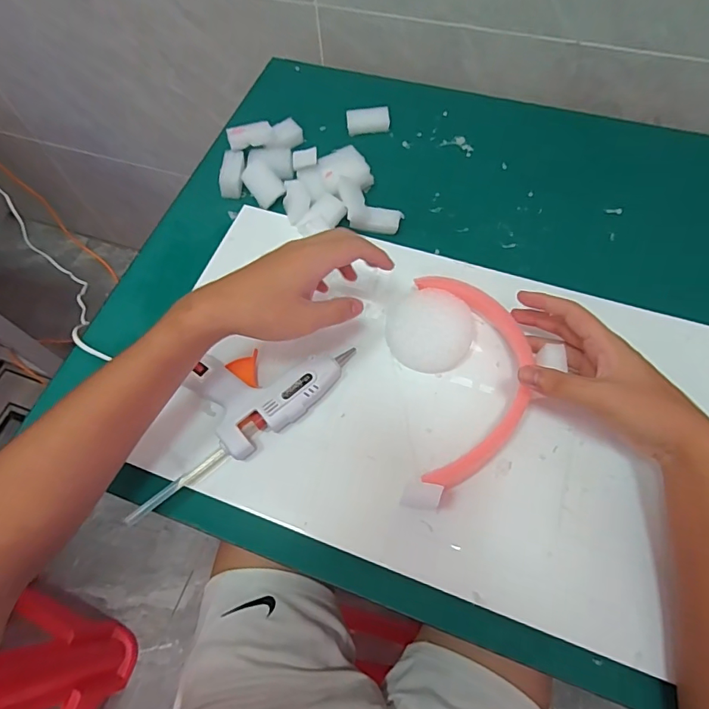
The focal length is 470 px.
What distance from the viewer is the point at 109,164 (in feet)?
4.350

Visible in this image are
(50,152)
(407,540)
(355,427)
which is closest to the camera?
(407,540)

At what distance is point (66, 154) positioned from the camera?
4.279 ft

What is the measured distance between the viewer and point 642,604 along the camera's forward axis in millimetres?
345

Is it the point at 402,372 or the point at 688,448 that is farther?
the point at 402,372

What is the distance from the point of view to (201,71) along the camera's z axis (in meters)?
0.815

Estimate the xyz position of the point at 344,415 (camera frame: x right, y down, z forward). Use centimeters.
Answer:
(-0.9, 5.4, 41.7)

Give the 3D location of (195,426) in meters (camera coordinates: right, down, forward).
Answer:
(-0.142, 0.064, 0.421)

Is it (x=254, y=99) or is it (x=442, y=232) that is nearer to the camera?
(x=442, y=232)

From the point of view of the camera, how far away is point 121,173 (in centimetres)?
134.8

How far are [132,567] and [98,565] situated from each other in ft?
0.310

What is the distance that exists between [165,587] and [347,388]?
0.924m

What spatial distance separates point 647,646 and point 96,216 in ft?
5.466

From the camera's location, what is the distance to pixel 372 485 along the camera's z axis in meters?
0.392

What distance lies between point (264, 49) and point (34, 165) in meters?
0.973

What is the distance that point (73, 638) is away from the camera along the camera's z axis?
3.030ft

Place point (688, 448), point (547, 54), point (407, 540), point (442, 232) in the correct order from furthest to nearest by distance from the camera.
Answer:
point (547, 54)
point (442, 232)
point (407, 540)
point (688, 448)

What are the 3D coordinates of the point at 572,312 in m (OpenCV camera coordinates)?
(0.172, -0.033, 0.370)

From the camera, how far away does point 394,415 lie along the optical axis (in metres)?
0.413

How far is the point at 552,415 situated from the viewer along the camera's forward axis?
412mm

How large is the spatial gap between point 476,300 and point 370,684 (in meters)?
0.417

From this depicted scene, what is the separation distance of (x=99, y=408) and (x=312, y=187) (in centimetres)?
32.6

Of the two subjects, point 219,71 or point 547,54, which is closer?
point 547,54
